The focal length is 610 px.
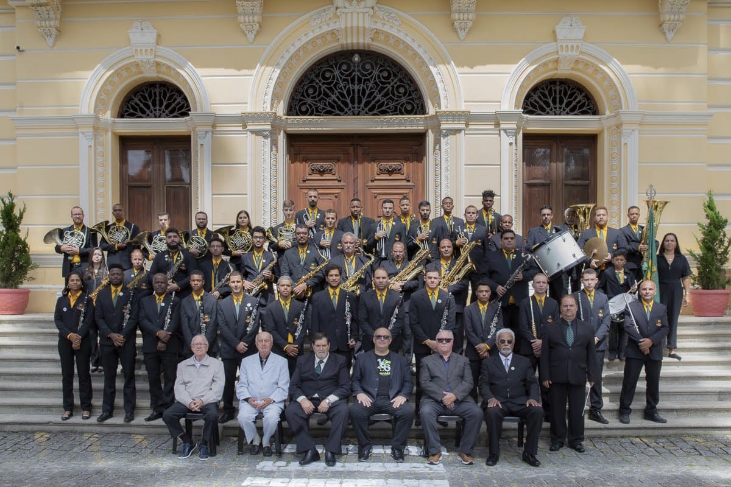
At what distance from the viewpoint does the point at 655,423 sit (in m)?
7.40

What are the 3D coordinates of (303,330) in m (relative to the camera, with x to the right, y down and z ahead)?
(-0.77, 1.09, 7.60)

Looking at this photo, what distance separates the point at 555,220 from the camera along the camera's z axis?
11.4 metres

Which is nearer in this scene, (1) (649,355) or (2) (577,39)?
(1) (649,355)

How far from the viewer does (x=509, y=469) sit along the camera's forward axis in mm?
6340

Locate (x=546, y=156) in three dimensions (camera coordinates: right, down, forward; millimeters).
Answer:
(3389, -1623, 11352)

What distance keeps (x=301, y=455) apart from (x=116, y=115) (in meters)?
7.66

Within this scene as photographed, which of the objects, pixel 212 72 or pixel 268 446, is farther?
pixel 212 72

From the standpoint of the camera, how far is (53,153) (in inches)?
435

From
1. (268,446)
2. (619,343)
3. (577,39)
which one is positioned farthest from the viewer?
(577,39)

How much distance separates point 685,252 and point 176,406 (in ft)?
28.8

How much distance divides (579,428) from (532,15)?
23.8 ft

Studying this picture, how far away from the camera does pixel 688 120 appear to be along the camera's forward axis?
35.0 ft

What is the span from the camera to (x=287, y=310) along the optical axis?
758cm

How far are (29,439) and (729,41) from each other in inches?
499

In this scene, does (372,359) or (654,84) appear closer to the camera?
(372,359)

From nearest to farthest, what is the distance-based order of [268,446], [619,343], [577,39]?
1. [268,446]
2. [619,343]
3. [577,39]

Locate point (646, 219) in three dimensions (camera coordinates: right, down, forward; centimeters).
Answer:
(462, -40, 998)

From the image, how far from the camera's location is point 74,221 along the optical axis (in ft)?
30.6

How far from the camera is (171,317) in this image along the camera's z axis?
7605mm

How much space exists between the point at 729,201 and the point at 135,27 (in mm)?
11109

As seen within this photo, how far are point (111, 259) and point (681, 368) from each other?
27.7 ft

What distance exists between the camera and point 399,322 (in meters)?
7.60
